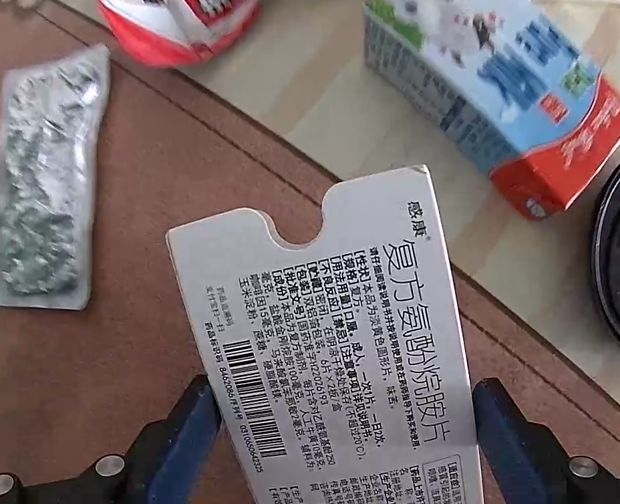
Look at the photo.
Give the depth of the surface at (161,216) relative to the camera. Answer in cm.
Estimated at 18.7 centimetres.
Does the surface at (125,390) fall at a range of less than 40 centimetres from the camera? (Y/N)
Y
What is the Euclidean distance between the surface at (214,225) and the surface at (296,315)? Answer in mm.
That's roughly 30 millimetres.
